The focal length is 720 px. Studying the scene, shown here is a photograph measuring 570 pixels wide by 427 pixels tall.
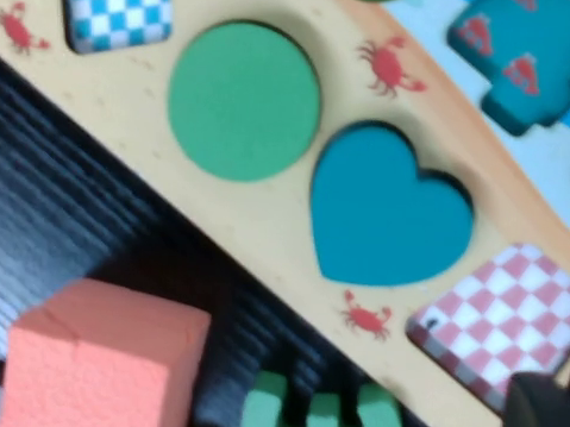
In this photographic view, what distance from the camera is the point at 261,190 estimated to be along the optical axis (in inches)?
5.75

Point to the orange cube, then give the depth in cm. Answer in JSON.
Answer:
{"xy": [95, 389], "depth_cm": 14.2}

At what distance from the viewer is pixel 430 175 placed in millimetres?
141

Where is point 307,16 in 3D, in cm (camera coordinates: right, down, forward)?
(0.4, -3.8, 13.9)

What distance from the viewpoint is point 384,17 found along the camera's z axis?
13.8cm

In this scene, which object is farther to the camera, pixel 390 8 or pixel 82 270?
pixel 82 270

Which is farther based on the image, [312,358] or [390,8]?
[312,358]

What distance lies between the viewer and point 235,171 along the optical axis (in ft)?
0.466

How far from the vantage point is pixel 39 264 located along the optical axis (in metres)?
0.168

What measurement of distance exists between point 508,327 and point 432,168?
1.47 inches

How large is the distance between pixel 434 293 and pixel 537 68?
0.047 metres

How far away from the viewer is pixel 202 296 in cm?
16.2

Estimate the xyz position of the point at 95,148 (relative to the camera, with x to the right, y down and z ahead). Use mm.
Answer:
(-42, -15, 158)

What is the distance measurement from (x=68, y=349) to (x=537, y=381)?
0.286 ft

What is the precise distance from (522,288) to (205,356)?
71 mm

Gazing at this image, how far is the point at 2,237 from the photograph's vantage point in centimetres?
16.8

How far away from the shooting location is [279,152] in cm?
14.0
